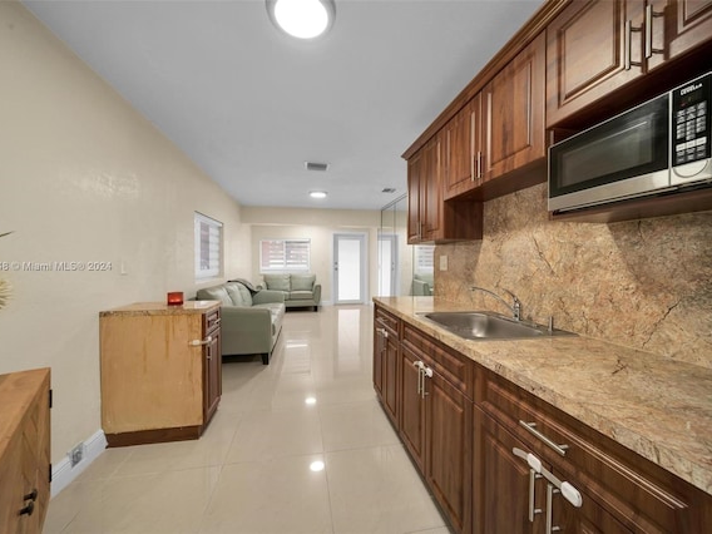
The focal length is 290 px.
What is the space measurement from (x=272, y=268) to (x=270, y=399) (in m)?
5.03

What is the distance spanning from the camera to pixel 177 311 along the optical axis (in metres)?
2.07

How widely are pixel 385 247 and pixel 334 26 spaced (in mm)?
6335

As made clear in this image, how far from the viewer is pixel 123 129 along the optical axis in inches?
89.0

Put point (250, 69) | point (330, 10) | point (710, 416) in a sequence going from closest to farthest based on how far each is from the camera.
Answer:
point (710, 416) → point (330, 10) → point (250, 69)

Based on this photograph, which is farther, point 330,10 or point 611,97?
point 330,10

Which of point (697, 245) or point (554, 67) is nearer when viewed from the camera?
point (697, 245)

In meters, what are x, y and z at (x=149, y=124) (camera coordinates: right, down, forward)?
(-1.94, -1.33, 2.66)

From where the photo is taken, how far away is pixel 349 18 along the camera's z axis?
1530 millimetres

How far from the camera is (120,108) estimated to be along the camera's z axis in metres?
2.24

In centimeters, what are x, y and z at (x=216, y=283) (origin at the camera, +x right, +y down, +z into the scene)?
(-241, 29, 488)

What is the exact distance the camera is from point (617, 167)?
0.95m

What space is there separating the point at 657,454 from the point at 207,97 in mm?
3009

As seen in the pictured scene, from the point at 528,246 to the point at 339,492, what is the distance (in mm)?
1819

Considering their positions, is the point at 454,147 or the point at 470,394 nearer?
the point at 470,394

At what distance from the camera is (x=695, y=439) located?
0.58 metres

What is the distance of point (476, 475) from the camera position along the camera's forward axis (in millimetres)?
1145

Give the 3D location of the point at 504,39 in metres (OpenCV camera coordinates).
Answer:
(0.86, -1.32, 1.68)

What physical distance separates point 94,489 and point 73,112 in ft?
7.42

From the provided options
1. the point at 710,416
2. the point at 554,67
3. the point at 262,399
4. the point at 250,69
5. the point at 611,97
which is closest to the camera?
the point at 710,416

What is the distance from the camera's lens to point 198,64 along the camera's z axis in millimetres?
1892

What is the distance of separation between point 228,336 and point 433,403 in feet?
8.97

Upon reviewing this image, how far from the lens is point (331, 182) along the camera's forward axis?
15.7 ft
